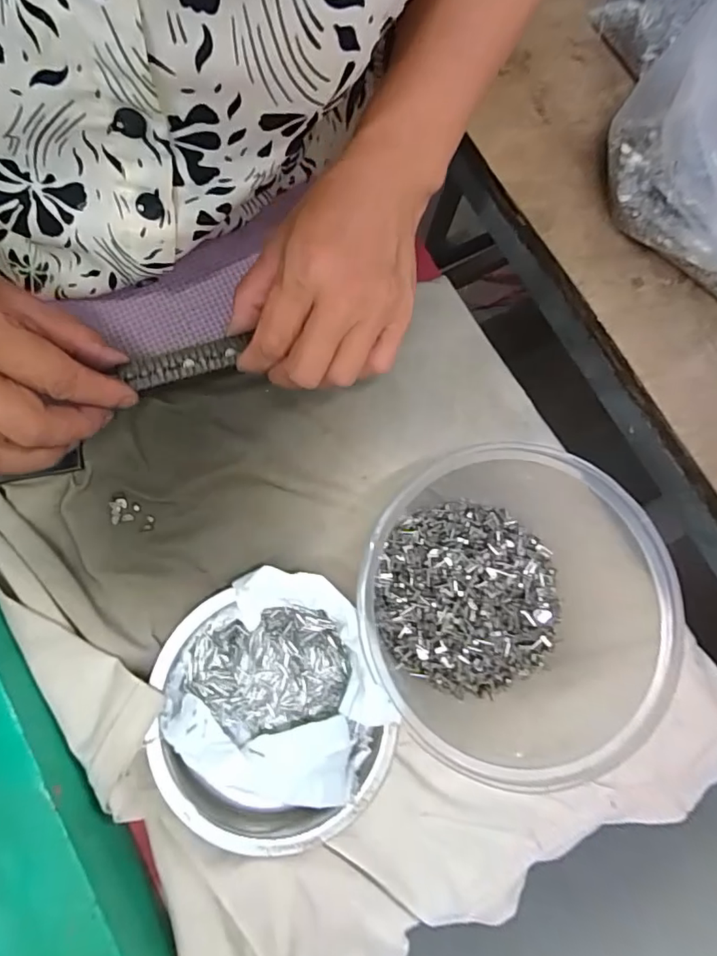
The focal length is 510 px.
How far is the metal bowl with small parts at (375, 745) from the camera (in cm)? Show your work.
Edge pixels: (163, 644), (354, 819)
True span ≈ 13.2 cm
Span in pixels = sqrt((354 - 163)^2 + (819 - 644)^2) = 259 px
Distance = focal length * true span / span in pixels = 510 * 13.2 / 259 = 26.0 cm
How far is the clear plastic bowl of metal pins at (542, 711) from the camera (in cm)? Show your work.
Edge pixels: (523, 441), (523, 793)
True span ≈ 17.7 cm
Span in pixels = 793 - 441 = 352 px
Distance = focal length * true span / span in pixels = 510 * 17.7 / 352 = 25.6 cm
